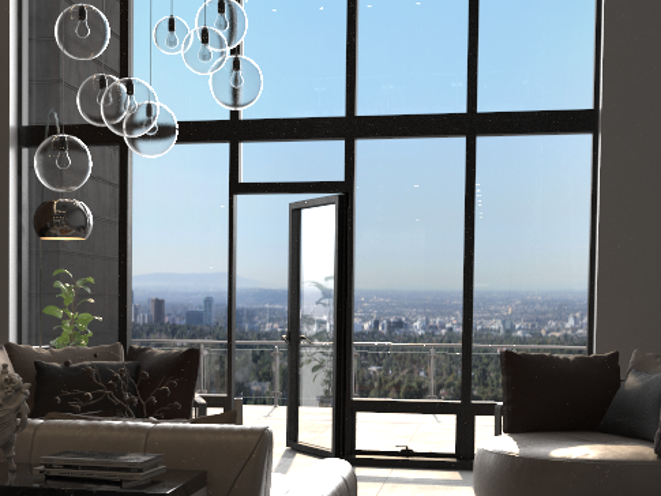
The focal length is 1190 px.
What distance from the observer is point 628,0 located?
8.46 metres

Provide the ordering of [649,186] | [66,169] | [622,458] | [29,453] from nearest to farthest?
[29,453]
[66,169]
[622,458]
[649,186]

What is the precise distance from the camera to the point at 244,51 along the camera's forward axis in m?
9.06

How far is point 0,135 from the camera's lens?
9000 millimetres

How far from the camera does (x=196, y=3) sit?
29.9ft

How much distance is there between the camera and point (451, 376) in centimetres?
873

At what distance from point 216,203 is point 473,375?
7.52 ft

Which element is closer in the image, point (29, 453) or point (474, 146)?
point (29, 453)

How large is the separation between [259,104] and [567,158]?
225 cm

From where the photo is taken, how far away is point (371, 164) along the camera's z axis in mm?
8889

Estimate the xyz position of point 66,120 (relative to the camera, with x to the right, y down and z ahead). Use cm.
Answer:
(-205, -99, 922)

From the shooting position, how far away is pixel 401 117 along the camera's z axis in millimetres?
8774

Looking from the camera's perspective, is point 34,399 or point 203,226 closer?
point 34,399

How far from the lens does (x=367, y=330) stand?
883cm

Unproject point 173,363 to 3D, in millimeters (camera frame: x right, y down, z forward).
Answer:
(-938, 689, 7077)

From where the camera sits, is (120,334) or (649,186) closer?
(649,186)

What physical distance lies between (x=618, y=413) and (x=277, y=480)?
254 cm

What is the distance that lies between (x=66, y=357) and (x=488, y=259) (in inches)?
124

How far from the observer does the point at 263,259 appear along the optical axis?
2678 centimetres

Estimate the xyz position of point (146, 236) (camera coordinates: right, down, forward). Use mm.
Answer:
(-1407, -89, 9086)

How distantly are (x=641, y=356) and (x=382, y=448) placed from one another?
2.17 metres

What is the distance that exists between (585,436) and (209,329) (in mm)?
3159

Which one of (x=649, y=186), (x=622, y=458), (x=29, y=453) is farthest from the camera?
(x=649, y=186)
